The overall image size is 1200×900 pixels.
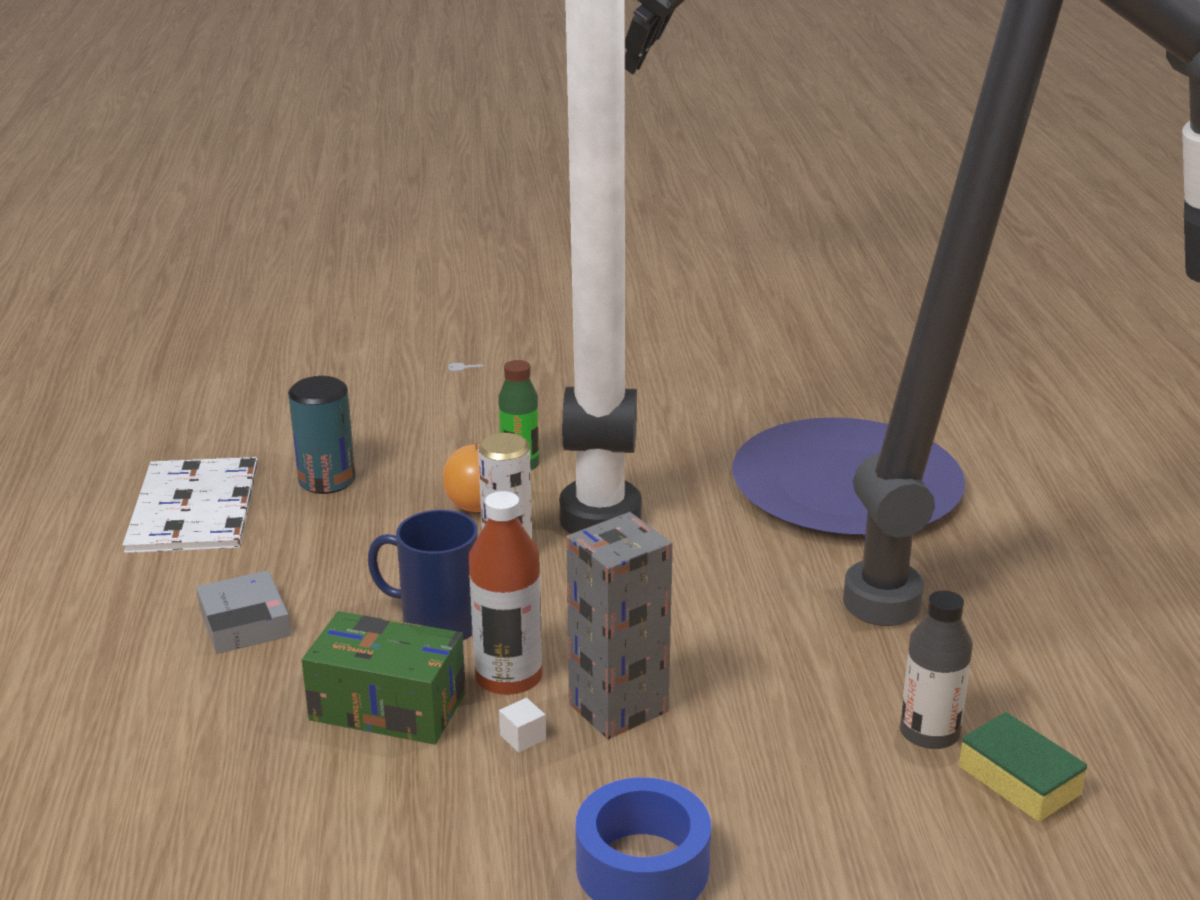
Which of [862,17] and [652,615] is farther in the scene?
[862,17]

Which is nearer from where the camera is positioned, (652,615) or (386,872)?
(386,872)

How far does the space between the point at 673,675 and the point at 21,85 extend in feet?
7.564

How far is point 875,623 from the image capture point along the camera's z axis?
1.569m

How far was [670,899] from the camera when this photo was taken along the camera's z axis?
1.233 m

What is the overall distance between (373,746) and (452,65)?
2.183 metres

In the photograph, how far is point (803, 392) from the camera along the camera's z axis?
2.013 metres

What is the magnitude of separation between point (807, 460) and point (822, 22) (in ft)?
6.676

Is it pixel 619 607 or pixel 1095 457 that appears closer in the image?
pixel 619 607

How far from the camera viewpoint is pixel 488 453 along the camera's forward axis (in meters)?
1.610

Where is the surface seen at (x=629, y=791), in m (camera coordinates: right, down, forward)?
(0.024, 0.280, 1.293)

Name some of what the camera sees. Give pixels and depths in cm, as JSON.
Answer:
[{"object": "plate", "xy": [823, 469], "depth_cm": 183.5}, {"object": "bottle", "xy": [937, 674], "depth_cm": 137.0}]

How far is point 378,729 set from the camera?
4.682ft

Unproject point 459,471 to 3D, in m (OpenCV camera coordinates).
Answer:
(-0.154, 0.024, 1.724)

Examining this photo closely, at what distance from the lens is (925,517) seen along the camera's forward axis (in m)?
1.520

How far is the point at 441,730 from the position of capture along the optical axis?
1.427m

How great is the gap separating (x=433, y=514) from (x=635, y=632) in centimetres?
28.2

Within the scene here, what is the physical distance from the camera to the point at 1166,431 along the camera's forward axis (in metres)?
1.921
